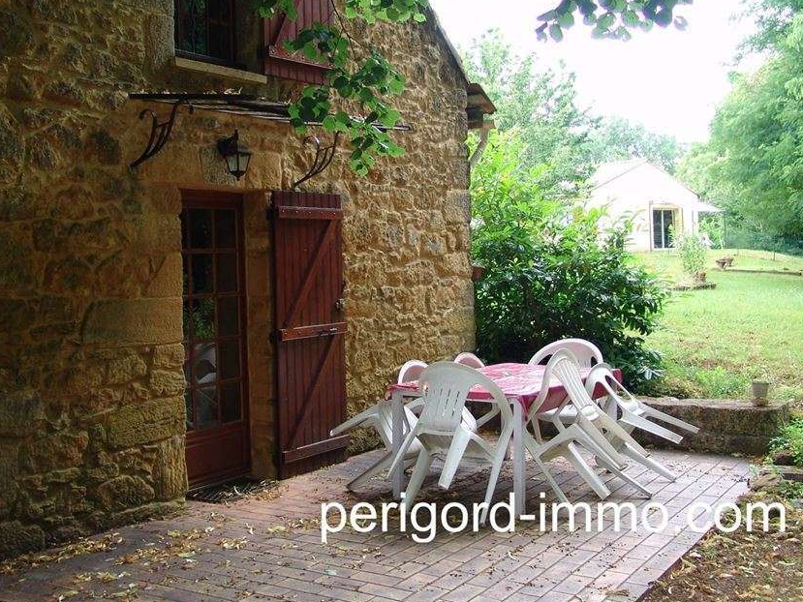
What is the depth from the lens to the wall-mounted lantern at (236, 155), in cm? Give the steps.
Edge pixels: (224, 137), (244, 175)
Physical span across the view ≈ 28.3 cm
Span in pixels = √((244 − 224)² + (175 − 137)²) = 43 px
Focal length ≈ 860 px
Distance = focal length × physical span / span in pixels = 860 × 28.3 / 43 = 566.0 cm
